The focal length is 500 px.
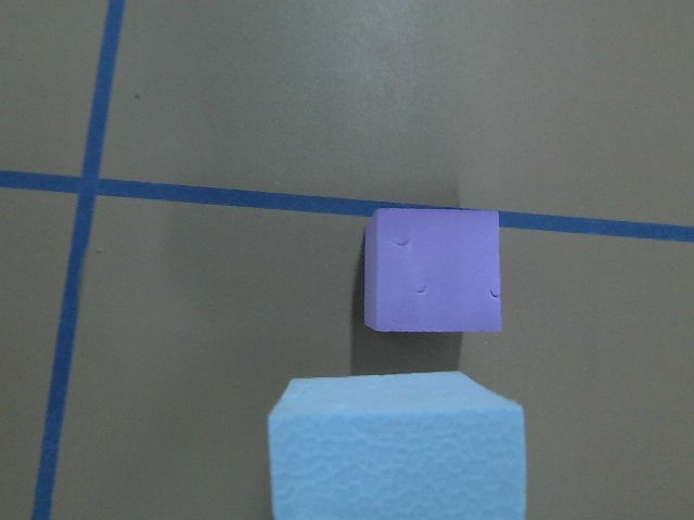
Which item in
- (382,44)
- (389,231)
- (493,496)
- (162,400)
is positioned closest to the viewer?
(493,496)

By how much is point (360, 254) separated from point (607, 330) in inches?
6.26

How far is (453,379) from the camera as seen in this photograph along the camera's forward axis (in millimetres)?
166

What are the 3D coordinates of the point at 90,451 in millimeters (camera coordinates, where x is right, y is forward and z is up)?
(-143, 280, -107)

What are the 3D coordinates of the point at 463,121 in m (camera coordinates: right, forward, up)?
(0.074, 0.314, 0.086)

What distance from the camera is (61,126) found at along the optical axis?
0.977 ft

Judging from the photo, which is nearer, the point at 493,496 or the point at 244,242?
the point at 493,496

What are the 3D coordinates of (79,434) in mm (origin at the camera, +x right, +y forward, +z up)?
(-149, 281, -99)

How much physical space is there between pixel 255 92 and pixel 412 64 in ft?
0.328

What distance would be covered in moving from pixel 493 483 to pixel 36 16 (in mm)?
352

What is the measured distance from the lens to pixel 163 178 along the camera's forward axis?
0.299m

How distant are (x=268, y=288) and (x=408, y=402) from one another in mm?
171

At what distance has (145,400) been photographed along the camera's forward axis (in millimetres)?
285

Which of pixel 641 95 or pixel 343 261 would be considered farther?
pixel 641 95

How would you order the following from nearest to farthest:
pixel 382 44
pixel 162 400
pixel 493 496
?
pixel 493 496 < pixel 162 400 < pixel 382 44

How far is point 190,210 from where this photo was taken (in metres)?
0.298

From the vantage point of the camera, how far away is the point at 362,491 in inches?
5.08

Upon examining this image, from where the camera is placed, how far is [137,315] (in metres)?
0.290

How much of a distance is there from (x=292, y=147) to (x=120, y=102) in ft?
0.348

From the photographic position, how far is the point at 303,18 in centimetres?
31.4

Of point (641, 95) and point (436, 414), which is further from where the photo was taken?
point (641, 95)

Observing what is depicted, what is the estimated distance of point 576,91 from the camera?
1.055 ft

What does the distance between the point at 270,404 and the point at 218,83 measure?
7.67 inches
